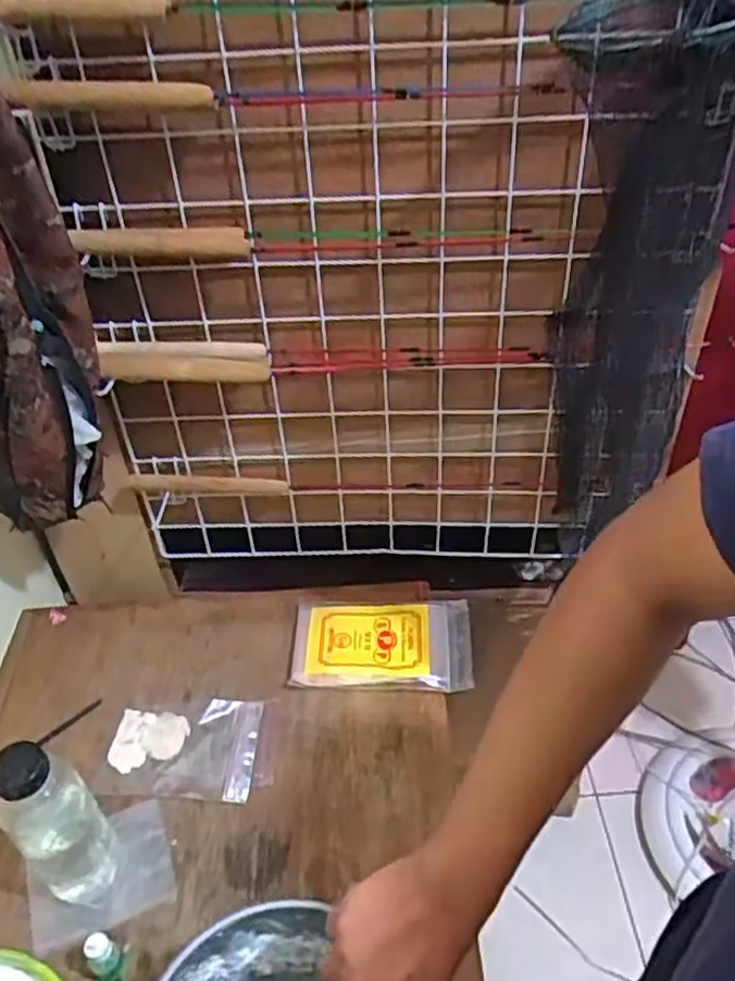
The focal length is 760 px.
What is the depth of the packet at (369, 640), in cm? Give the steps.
Edge pixels: (292, 646), (472, 646)
True size ≈ 20.2 cm
Size in the image = 472 - 292 = 180 px
Depth = focal length * true size / size in the image = 760 * 20.2 / 180 = 85.3 cm
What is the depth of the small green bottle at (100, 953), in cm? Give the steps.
Edge pixels: (102, 932), (102, 980)
True size ≈ 3.9 cm
Size in the image = 980 - 932 = 48 px
Depth = focal length * true size / size in the image = 760 * 3.9 / 48 = 61.8 cm
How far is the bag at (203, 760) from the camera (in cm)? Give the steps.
Edge pixels: (109, 744), (274, 754)
True size ≈ 16.7 cm
Size in the image = sqrt((274 - 109)^2 + (754 - 744)^2) = 165 px
Depth = focal length * true size / size in the image = 760 * 16.7 / 165 = 76.9 cm
